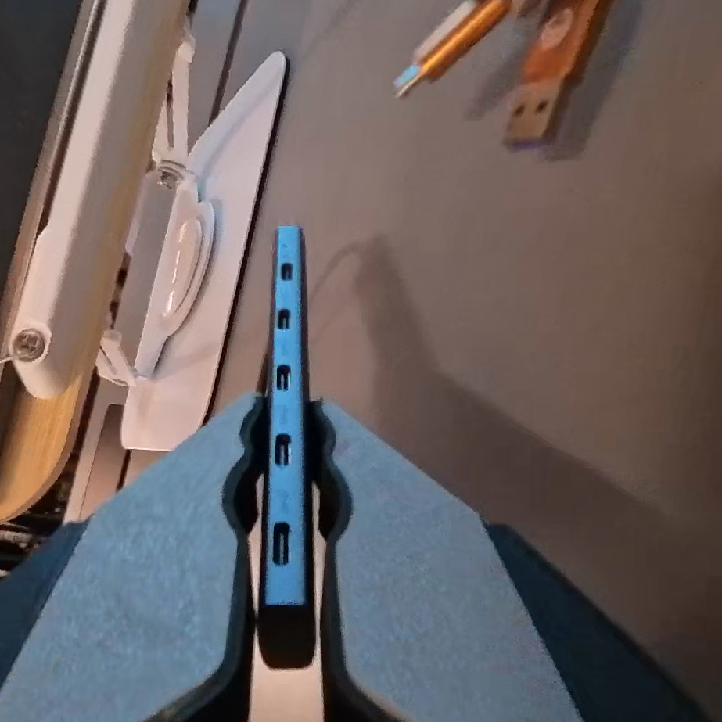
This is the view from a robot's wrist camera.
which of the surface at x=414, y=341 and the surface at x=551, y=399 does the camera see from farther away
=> the surface at x=414, y=341
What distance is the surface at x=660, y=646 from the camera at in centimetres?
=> 10.7 centimeters
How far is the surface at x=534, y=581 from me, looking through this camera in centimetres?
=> 8.4 centimeters
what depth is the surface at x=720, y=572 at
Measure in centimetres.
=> 10.5 centimeters
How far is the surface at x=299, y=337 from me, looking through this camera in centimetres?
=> 14.2 centimeters
